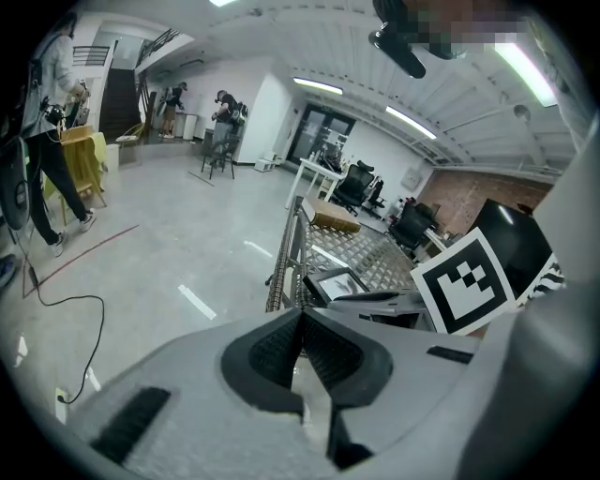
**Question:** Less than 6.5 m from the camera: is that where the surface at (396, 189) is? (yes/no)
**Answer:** yes

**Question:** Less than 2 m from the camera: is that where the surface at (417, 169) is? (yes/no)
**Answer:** no

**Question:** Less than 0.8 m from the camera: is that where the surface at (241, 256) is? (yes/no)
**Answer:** no

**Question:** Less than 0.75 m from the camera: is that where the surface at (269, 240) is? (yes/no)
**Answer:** no

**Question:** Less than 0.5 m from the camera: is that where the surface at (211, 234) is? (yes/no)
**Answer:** no

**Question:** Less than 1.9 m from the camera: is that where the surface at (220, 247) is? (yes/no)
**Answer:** yes

